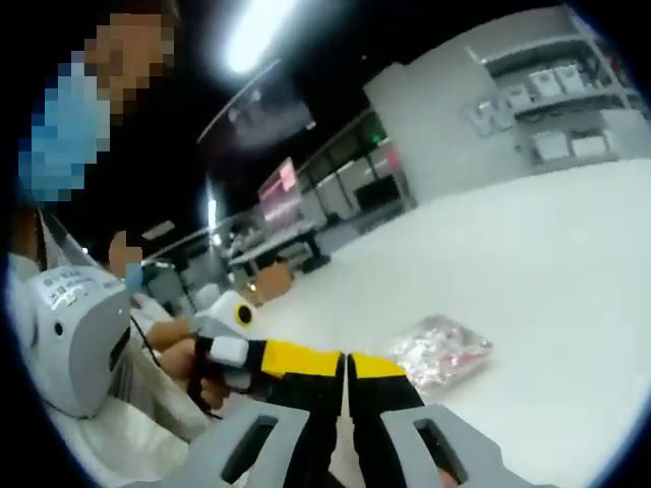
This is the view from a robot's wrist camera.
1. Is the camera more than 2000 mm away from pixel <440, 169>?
Yes.
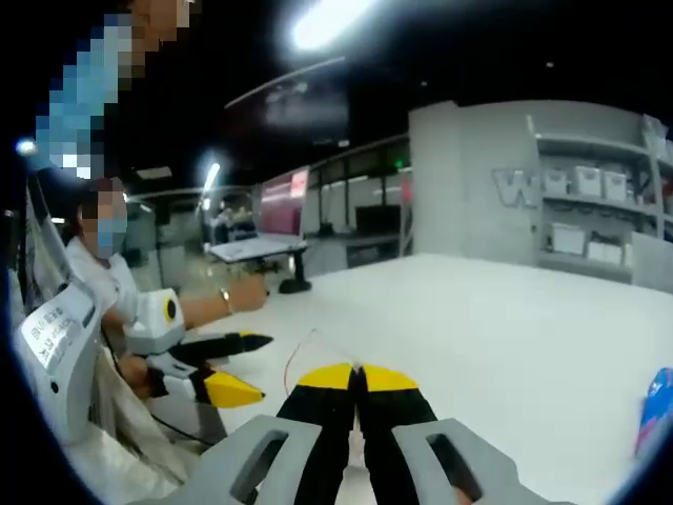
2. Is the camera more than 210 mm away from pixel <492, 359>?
Yes.
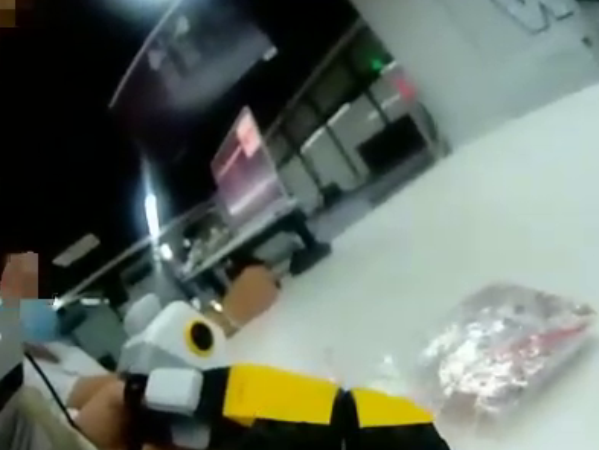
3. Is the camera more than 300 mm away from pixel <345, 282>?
Yes.
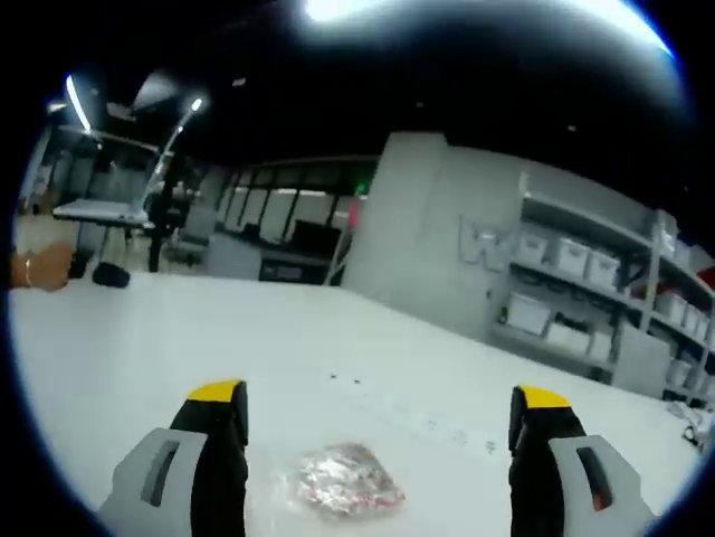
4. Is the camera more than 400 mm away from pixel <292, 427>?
No.
